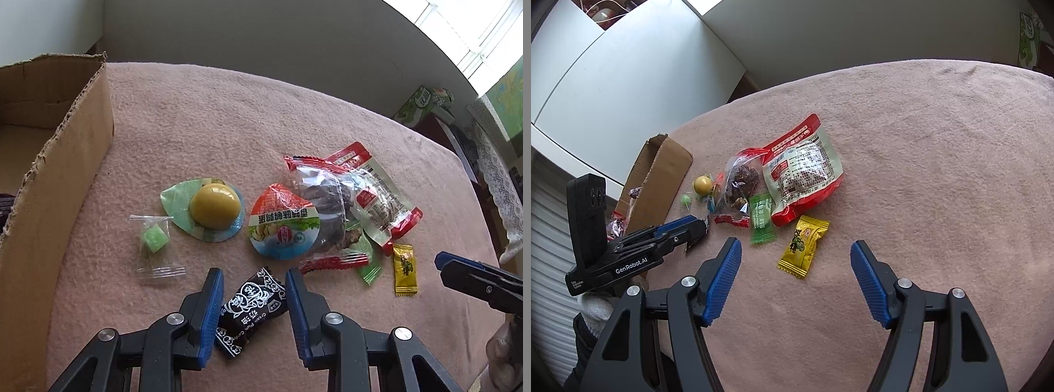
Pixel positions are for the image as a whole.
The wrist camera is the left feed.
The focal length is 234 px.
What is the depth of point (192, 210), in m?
0.131
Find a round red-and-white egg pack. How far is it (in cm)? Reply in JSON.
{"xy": [284, 226], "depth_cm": 13.3}
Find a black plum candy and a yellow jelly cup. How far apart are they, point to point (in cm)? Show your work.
Black plum candy: at (253, 314), depth ≈ 11.0 cm
Yellow jelly cup: at (215, 207), depth ≈ 12.9 cm
Difference across the image ≈ 5.8 cm
Depth difference = 12.9 − 11.0 = 1.9 cm
Distance = √(difference across the image² + depth difference²) = √(5.8² + 1.9²) = 6.1 cm
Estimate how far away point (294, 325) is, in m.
0.089
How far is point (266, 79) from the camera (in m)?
0.229
